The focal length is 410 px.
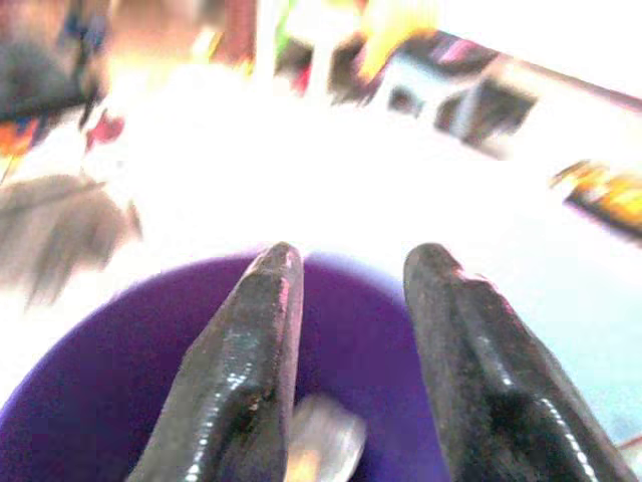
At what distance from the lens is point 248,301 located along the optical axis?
68mm

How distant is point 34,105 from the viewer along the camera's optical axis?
87.8 centimetres

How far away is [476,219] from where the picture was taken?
35.8 cm

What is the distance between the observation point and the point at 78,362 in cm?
25.6

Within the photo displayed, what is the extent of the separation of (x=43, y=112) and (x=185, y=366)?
1.053m

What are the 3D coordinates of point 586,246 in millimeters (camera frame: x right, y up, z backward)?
(201, -9, -307)

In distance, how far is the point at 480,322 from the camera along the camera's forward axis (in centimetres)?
6.4

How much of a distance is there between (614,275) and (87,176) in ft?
4.538

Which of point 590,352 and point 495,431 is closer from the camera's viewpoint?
point 495,431

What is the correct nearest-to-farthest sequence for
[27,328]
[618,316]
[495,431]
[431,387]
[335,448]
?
[495,431] → [431,387] → [618,316] → [335,448] → [27,328]

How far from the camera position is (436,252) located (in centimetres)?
9.4

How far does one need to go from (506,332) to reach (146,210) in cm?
125.2

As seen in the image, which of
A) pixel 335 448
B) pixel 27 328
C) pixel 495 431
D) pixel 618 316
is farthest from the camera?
pixel 27 328

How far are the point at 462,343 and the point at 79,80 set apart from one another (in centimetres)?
109.9

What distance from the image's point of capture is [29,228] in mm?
1093

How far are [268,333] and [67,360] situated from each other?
0.798 feet

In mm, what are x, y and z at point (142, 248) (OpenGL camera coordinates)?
(-474, -37, -1084)

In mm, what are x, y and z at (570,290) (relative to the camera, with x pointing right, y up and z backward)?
(199, -45, -324)

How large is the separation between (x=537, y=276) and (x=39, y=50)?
1.148 metres

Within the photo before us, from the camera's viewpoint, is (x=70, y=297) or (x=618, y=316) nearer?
(x=618, y=316)

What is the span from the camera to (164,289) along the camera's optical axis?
0.302 meters

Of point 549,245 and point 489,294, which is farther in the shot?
point 549,245

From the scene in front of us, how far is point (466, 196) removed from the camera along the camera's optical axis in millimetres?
358
